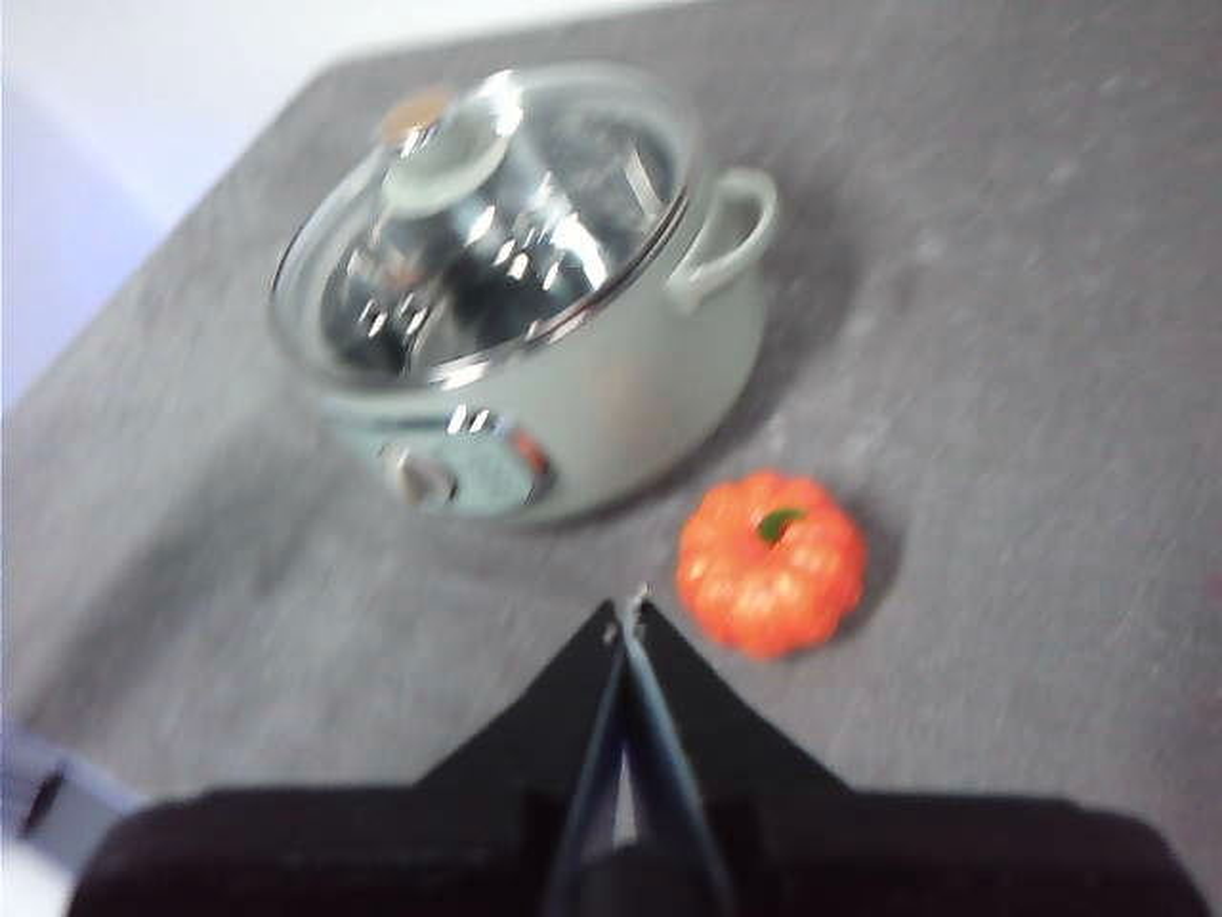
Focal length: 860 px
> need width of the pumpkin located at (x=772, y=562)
Around 7.8 centimeters across.
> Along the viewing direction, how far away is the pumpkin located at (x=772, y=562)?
The camera is 35.7 centimeters from the pumpkin located at (x=772, y=562).
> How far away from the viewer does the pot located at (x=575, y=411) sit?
38.8 centimeters or so.
